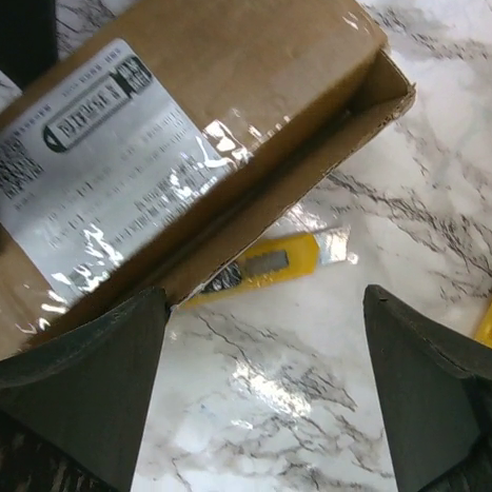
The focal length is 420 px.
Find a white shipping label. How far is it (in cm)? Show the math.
Position in the image: (105, 160)
Opposite edges: (13, 238), (176, 103)
Size in the image = sqrt((176 - 13)**2 + (238 - 103)**2) = 212 px
Actual size ~ 7.3 cm
Distance = focal length * actual size / size in the image = 420 * 7.3 / 212 = 14.5 cm
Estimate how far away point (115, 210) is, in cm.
14.1
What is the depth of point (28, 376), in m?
0.075
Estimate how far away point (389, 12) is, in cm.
23.1
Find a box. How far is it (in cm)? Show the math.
Position in the image: (148, 159)
Opposite edges: (49, 72), (216, 270)
Size in the image = sqrt((216 - 49)**2 + (270 - 72)**2) = 259 px
Actual size ~ 9.2 cm
Distance = focal length * actual size / size in the image = 420 * 9.2 / 259 = 14.9 cm
